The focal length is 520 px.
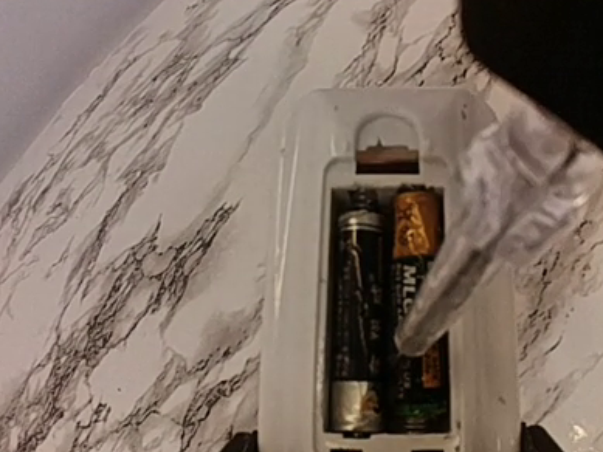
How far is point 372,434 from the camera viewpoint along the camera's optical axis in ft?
0.275

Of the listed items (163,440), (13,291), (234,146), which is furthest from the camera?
(13,291)

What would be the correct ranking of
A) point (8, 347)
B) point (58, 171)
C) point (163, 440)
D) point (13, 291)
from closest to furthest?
point (163, 440) → point (8, 347) → point (13, 291) → point (58, 171)

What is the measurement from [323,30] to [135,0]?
0.303 meters

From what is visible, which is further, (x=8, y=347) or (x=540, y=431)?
(x=8, y=347)

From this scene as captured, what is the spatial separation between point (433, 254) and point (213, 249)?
17.5 cm

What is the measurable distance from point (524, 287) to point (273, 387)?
0.353 ft

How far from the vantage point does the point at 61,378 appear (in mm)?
272

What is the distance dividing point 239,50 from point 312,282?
283 mm

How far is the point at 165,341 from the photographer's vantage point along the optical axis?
241mm

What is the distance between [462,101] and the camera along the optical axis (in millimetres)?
104

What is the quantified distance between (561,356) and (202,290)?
161mm

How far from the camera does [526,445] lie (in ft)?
0.270

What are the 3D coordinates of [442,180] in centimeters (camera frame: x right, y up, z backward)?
(2.7, 0.9, -9.6)

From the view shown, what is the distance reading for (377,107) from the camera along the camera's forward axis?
4.11 inches

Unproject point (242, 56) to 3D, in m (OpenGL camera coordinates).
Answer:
(-0.041, 0.112, -0.336)

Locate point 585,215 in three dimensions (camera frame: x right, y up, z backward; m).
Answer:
(0.098, 0.002, -0.163)

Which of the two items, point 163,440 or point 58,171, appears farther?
point 58,171

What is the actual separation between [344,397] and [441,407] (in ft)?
0.054

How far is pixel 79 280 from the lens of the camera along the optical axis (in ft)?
1.007

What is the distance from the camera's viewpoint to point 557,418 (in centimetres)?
13.6

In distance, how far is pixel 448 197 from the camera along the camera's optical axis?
95 mm

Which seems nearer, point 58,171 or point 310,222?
point 310,222
